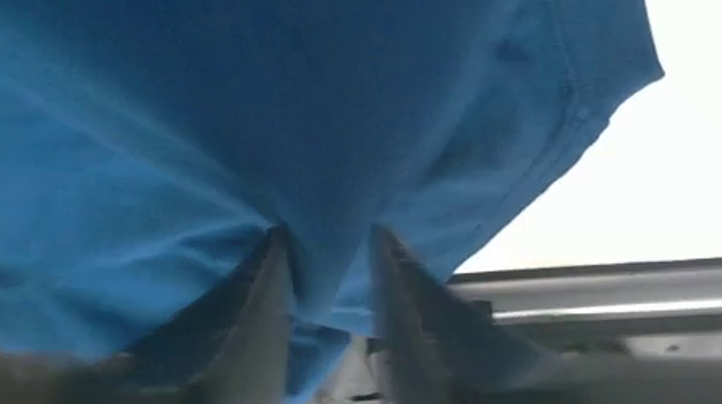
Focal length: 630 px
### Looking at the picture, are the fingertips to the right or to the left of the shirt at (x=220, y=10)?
right

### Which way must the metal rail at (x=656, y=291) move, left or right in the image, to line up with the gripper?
left

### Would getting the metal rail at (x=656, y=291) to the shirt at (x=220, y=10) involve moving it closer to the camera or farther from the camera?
closer

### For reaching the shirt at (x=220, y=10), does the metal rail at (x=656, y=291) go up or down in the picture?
up

